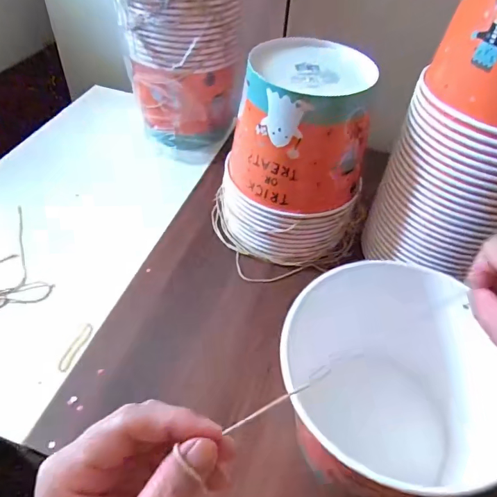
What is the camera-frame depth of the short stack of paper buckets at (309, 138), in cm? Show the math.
Edges: (322, 39), (274, 263)
Physical size parallel to the image plane ≈ 25.9 cm
Size in the image = √((322 − 274)² + (263 − 39)²) = 229 px
Focal length ≈ 420 px
Depth = focal length × physical size / size in the image = 420 × 25.9 / 229 = 47.5 cm
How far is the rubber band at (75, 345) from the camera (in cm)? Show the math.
Edges: (91, 324), (59, 371)
Physical size parallel to the image plane ≈ 5.7 cm
Size in the image = √((91 − 59)² + (371 − 324)²) = 57 px
Depth = focal length × physical size / size in the image = 420 × 5.7 / 57 = 42.0 cm
